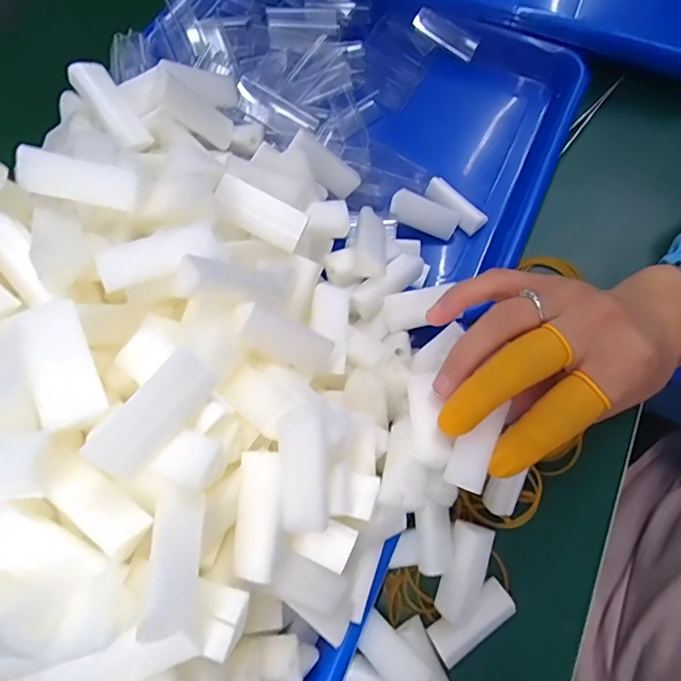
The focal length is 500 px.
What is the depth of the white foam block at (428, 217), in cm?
33.7
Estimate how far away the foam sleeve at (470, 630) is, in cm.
26.0
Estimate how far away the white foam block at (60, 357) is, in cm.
17.7
